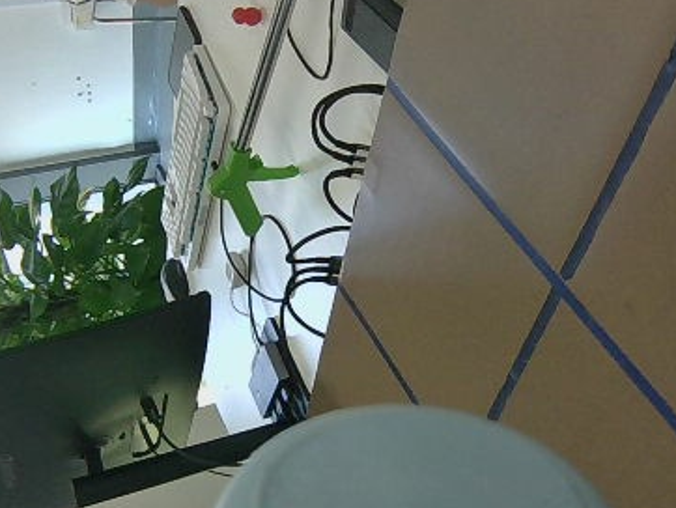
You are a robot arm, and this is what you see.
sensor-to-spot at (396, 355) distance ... 80 cm.
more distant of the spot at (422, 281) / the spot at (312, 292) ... The spot at (312, 292).
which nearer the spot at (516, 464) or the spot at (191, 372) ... The spot at (516, 464).
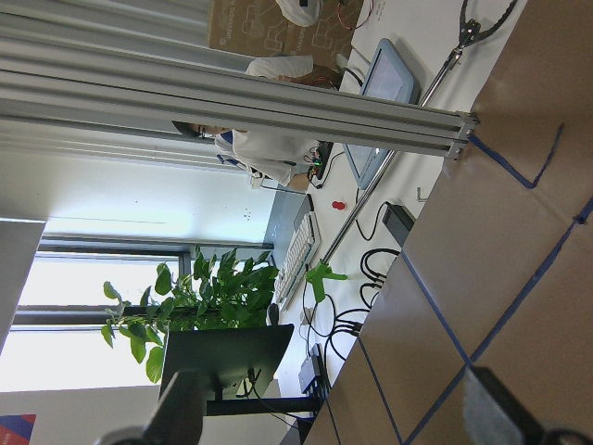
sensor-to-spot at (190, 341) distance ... 104 cm.
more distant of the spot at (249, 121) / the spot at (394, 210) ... The spot at (394, 210).
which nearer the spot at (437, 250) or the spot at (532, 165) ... The spot at (532, 165).
